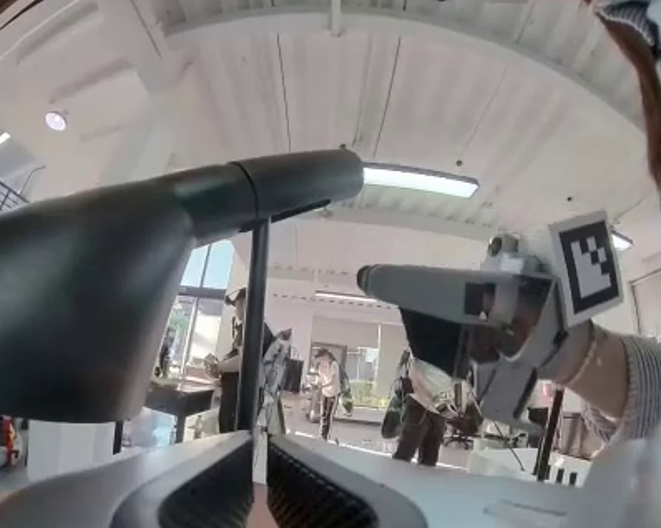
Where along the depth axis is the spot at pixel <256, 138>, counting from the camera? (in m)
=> 2.105 m
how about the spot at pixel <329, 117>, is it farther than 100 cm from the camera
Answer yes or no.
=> Yes
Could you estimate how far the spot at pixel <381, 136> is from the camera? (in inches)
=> 83.7 in
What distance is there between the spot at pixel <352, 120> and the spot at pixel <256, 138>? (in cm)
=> 82.1 cm
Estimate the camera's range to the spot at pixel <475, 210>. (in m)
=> 2.875 m
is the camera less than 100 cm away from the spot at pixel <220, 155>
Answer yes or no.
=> No
